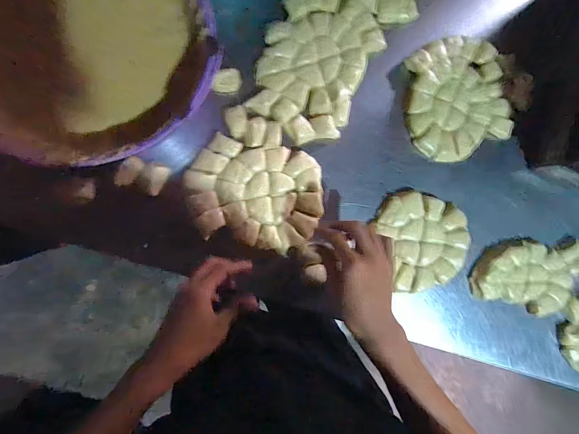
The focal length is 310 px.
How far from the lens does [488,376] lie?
5.363ft

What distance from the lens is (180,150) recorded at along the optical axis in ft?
1.457

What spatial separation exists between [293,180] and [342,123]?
12.2 cm

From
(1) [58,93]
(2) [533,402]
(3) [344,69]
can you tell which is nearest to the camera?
(1) [58,93]

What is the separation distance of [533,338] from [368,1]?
63.5cm

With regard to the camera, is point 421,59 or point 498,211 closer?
point 421,59

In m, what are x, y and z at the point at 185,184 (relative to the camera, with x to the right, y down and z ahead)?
(-0.147, -0.047, 0.438)

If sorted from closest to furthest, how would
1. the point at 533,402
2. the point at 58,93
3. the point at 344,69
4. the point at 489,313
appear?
the point at 58,93, the point at 344,69, the point at 489,313, the point at 533,402

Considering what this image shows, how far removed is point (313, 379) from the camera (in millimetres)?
404

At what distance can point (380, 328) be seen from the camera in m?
0.363

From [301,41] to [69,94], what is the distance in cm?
32.4

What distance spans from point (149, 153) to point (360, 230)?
0.304 meters

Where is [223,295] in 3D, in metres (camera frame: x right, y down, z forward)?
(-0.079, 0.093, 0.382)

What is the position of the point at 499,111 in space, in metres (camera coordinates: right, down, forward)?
(0.351, -0.177, 0.513)

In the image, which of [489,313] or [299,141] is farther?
[489,313]

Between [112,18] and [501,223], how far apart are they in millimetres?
680

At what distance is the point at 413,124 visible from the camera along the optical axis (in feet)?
1.625

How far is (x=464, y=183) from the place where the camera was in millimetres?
546

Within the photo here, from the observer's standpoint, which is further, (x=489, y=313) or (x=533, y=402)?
(x=533, y=402)

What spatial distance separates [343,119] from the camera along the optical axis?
0.480 meters

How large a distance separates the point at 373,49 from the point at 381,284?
0.361m

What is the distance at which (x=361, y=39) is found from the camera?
472mm

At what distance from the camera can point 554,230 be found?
54.5 centimetres
